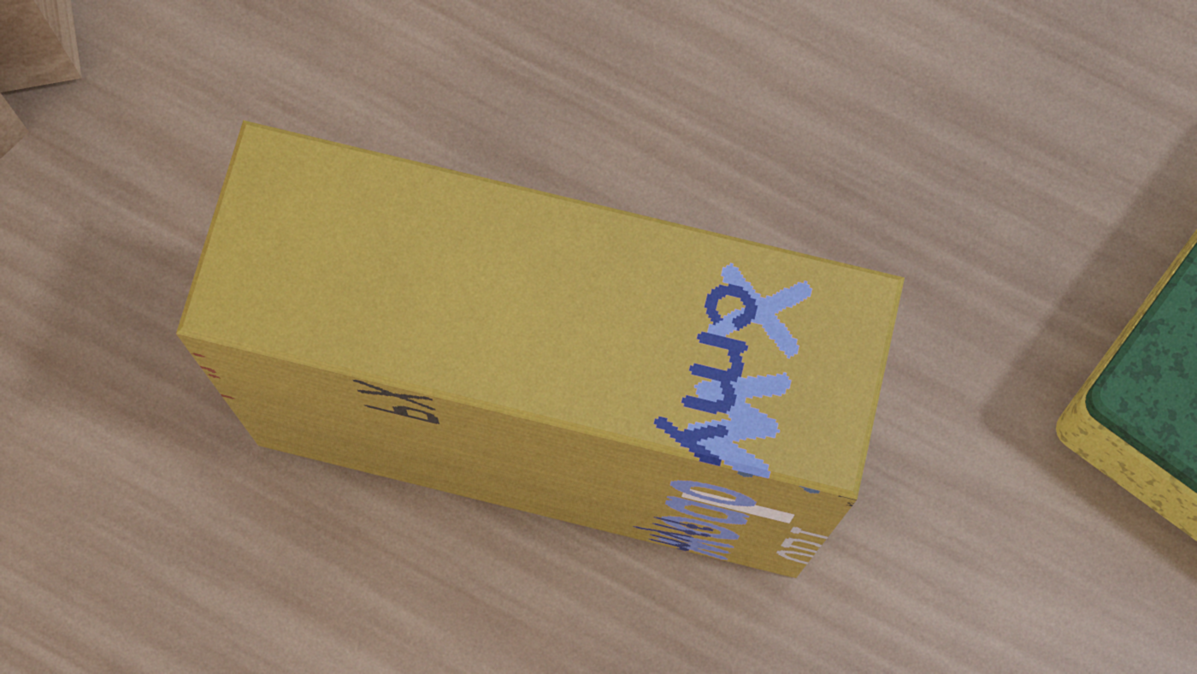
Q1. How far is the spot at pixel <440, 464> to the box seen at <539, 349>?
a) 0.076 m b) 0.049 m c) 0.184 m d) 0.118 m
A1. b

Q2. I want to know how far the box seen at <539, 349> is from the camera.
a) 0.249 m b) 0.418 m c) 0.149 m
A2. a

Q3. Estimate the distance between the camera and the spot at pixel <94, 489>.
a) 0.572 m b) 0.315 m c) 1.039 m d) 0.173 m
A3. b

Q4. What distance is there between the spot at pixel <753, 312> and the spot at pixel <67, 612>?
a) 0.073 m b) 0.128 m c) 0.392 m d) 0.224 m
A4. b

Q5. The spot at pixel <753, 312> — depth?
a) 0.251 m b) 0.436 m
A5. a

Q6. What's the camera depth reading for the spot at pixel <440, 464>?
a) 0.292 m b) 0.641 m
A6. a

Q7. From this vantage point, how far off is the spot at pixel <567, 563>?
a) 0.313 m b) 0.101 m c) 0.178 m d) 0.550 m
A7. a

